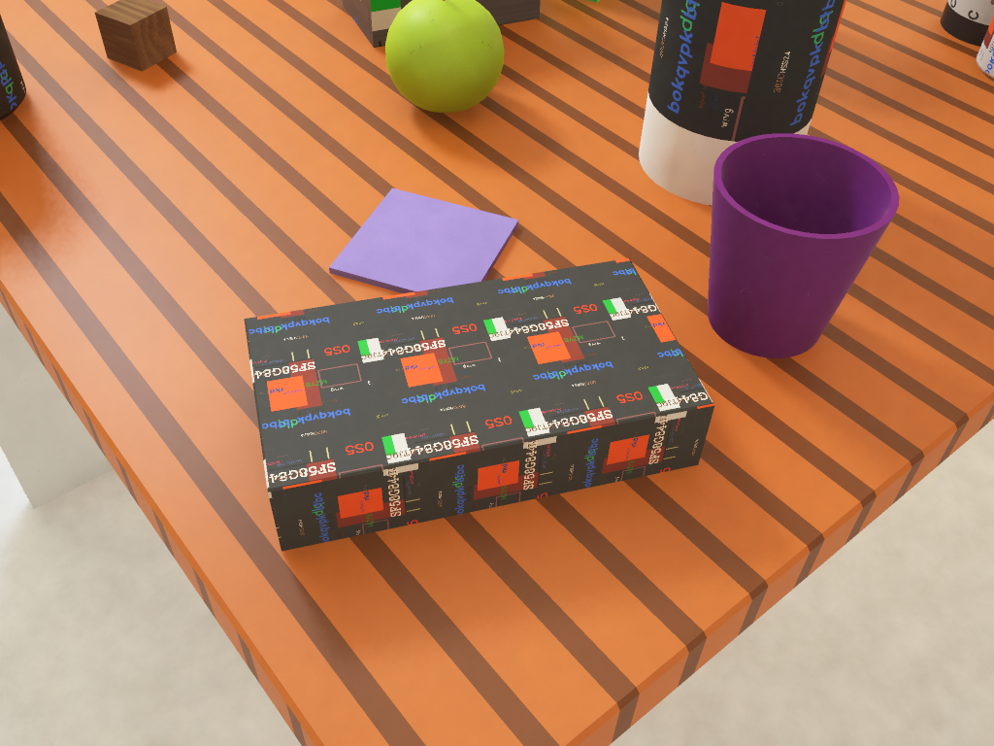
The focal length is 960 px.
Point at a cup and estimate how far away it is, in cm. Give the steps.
Position in the image: (779, 266)
Edge pixels: (798, 354), (808, 135)
Apparent span = sqrt((808 - 798)**2 + (354 - 135)**2) = 219 px
Physical span ~ 9.7 cm
Depth = focal length * physical span / apparent span = 960 * 9.7 / 219 = 42.5 cm
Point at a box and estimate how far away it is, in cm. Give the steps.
Position in the image: (468, 399)
Edge pixels: (261, 435), (681, 348)
Apparent span = sqrt((681 - 261)**2 + (435 - 348)**2) = 429 px
Physical span ~ 16.6 cm
Depth = focal length * physical span / apparent span = 960 * 16.6 / 429 = 37.1 cm
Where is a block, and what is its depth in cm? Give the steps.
Position in the image: (136, 33)
Edge pixels: (104, 43), (170, 24)
Apparent span = sqrt((170 - 104)**2 + (43 - 24)**2) = 69 px
Physical span ~ 4.2 cm
Depth = focal length * physical span / apparent span = 960 * 4.2 / 69 = 58.4 cm
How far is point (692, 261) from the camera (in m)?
0.483
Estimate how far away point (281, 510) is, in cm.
34.0
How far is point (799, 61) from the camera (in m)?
0.461
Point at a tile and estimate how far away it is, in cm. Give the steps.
Position in the image: (423, 245)
Edge pixels: (358, 231), (493, 264)
Apparent span = sqrt((493 - 358)**2 + (264 - 231)**2) = 139 px
Physical span ~ 7.2 cm
Depth = focal length * physical span / apparent span = 960 * 7.2 / 139 = 49.7 cm
